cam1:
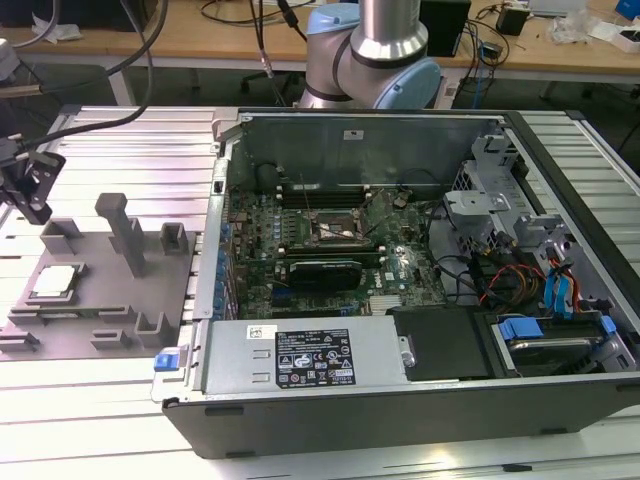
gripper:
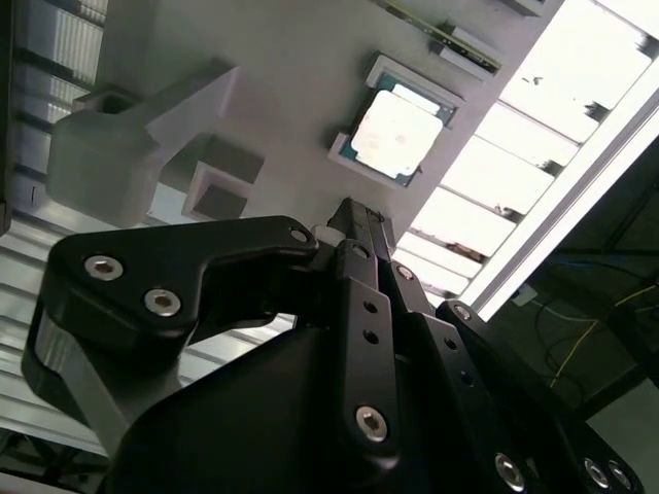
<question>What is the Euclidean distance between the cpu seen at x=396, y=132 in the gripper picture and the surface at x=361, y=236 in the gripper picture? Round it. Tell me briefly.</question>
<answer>Best guess: 5 in.</answer>
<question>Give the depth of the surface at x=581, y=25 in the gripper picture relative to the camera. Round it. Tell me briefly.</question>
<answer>The depth is 9 in.</answer>
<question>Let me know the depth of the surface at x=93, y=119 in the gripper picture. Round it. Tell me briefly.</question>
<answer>Maybe 5 in.</answer>
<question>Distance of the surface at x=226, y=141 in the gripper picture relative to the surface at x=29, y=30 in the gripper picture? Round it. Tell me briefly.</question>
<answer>Approximately 5 in.</answer>
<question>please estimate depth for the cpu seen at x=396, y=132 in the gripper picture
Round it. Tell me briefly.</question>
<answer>That's 9 in.</answer>
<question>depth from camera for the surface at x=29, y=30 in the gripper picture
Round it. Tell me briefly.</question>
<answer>Somewhere near 9 in.</answer>
